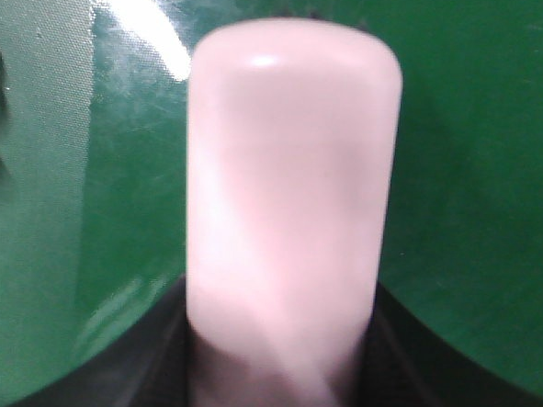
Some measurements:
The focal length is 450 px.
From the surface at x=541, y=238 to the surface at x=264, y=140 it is 0.198 meters.
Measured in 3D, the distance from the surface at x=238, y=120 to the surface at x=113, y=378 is 0.047 meters.
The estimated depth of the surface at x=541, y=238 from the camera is 0.225 meters.
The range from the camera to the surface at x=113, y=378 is 0.071 meters.
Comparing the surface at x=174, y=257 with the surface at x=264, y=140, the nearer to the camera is the surface at x=264, y=140.
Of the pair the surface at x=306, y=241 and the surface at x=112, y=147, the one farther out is the surface at x=112, y=147.
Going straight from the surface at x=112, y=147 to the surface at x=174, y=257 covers 0.064 meters.
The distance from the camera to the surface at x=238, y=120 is 0.081 meters.
